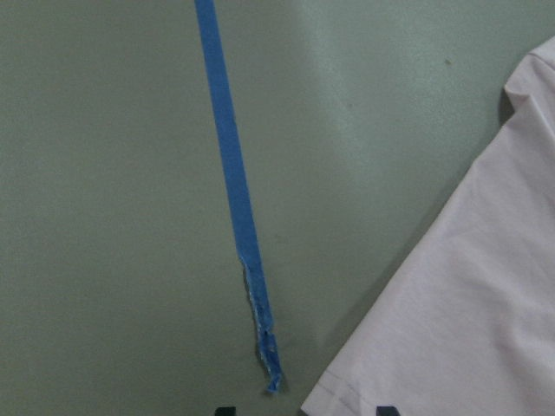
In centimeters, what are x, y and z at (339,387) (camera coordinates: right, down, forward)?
(2.6, 7.6, 17.2)

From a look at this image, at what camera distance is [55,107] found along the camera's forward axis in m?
0.20

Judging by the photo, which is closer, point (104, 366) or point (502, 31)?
point (104, 366)

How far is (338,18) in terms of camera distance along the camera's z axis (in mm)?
218

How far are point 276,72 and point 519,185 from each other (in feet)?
0.44

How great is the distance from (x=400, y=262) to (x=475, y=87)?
0.340 ft

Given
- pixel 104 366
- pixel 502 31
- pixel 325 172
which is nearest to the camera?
pixel 104 366

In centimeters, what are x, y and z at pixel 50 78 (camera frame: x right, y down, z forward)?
(-11.4, -6.6, 20.1)

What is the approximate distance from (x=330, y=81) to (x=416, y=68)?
4.7 centimetres

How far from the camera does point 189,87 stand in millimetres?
204

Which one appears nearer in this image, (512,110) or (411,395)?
(411,395)

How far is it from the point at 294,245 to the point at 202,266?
43 millimetres

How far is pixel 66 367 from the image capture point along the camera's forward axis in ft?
0.56

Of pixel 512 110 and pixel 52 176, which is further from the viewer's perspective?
pixel 512 110

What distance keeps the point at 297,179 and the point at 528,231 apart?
11.4 centimetres

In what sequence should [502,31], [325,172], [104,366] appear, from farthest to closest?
[502,31] > [325,172] > [104,366]

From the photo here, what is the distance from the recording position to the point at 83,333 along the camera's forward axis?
0.17 metres

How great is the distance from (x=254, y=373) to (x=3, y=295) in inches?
4.51

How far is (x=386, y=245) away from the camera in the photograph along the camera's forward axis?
189mm

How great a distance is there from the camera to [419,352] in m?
0.18

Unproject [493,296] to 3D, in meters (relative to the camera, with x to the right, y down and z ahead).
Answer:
(0.099, 0.040, 0.186)

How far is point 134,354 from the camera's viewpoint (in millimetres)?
172

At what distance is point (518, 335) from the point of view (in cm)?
18.2
